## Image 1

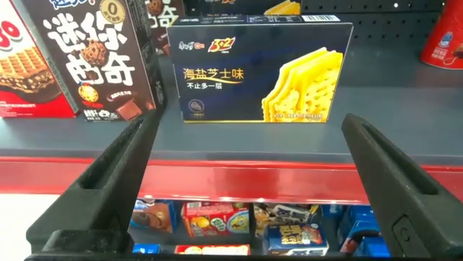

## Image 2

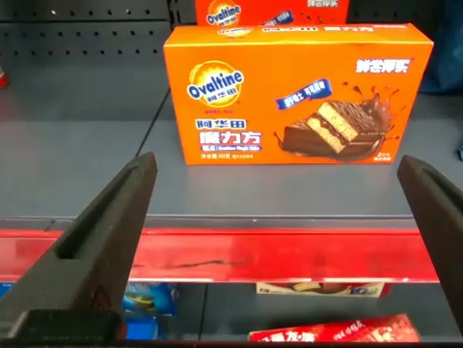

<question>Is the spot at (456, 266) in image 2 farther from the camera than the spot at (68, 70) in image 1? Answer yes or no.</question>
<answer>No.</answer>
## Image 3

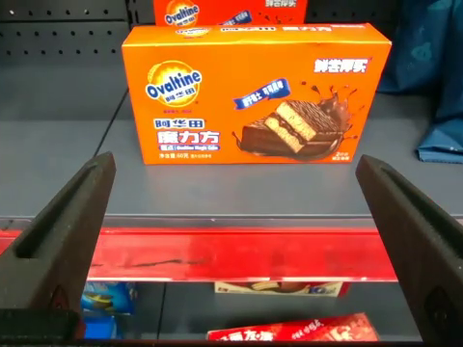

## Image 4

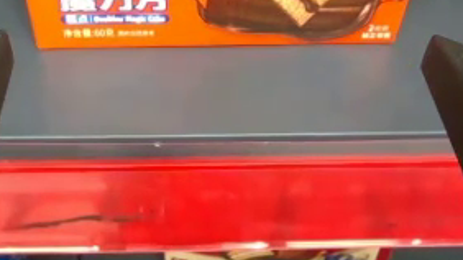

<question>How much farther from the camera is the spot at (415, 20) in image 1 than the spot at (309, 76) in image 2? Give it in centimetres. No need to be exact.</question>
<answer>18</answer>
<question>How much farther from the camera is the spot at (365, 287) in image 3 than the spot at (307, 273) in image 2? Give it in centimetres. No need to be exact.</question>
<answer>41</answer>
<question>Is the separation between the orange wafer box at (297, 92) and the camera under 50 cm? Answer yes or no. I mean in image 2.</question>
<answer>Yes.</answer>
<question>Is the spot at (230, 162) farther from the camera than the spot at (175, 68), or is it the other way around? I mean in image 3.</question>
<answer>spot at (230, 162)</answer>
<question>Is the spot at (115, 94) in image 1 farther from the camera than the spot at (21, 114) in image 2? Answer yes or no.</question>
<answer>No.</answer>
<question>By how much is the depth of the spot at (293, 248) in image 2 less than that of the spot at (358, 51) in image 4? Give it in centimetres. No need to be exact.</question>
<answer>5</answer>
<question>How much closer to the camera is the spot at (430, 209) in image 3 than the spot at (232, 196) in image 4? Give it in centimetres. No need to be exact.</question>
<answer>14</answer>
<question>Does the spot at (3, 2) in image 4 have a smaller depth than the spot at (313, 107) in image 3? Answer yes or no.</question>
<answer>No.</answer>
